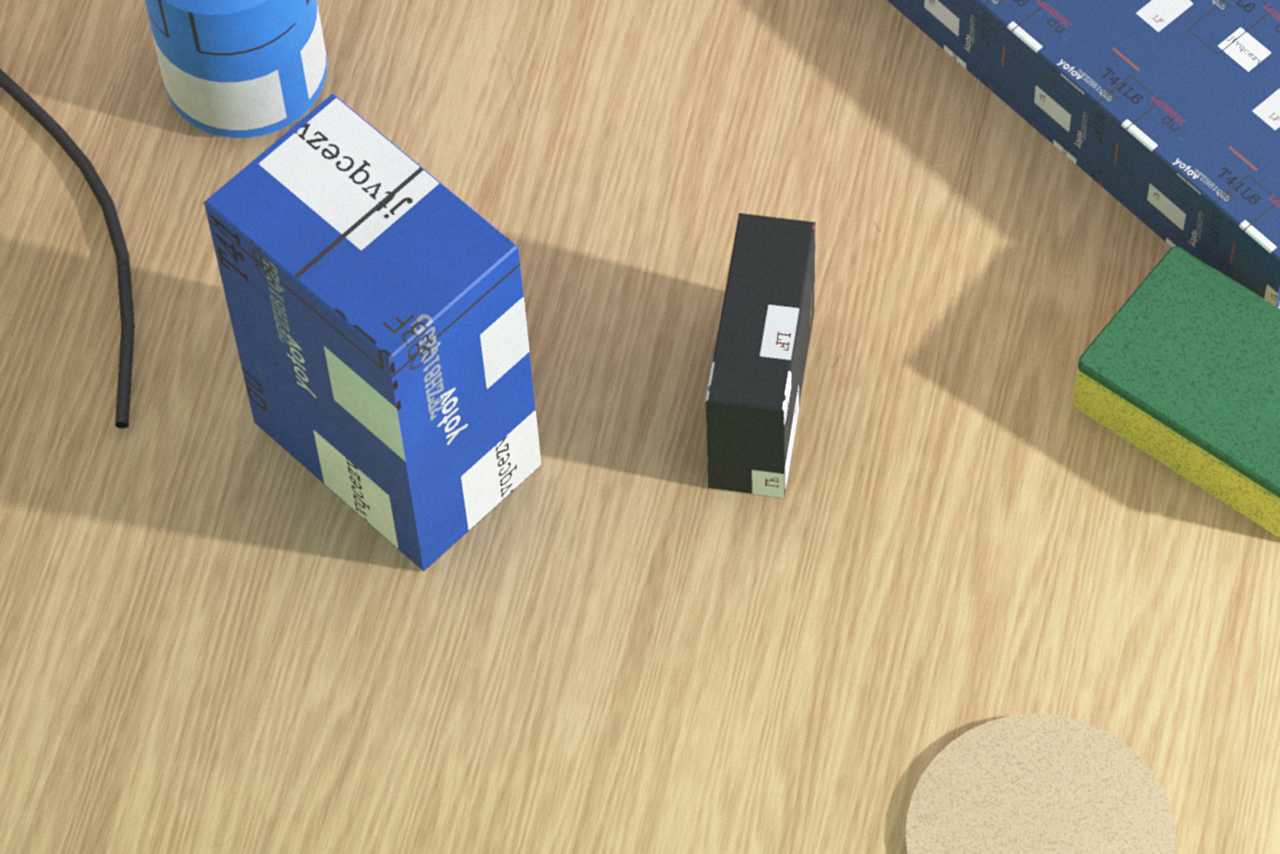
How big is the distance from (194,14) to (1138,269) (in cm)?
37.5

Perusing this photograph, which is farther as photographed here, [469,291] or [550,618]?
[550,618]

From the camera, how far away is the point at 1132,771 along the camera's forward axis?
1467 mm

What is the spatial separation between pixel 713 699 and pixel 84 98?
1.200 ft

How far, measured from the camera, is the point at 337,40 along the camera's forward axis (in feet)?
5.371

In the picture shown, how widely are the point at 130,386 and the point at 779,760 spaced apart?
29.2cm

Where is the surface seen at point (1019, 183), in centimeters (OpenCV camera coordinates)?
(14.8, -9.5, 159.5)

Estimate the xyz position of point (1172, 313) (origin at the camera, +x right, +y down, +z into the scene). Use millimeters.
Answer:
(199, -42, 1524)

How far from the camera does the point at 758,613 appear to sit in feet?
4.944

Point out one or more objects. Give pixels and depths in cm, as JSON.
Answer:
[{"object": "box", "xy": [378, 329], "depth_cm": 138.6}]

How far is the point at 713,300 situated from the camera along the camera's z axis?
1573 mm

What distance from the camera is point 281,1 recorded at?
5.067ft

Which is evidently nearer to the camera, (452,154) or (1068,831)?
(1068,831)

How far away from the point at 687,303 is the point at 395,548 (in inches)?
5.98

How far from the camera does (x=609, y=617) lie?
1508 millimetres

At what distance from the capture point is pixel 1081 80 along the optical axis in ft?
5.104

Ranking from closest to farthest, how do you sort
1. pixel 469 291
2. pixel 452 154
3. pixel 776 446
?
pixel 469 291
pixel 776 446
pixel 452 154

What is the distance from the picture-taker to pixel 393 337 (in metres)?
1.384
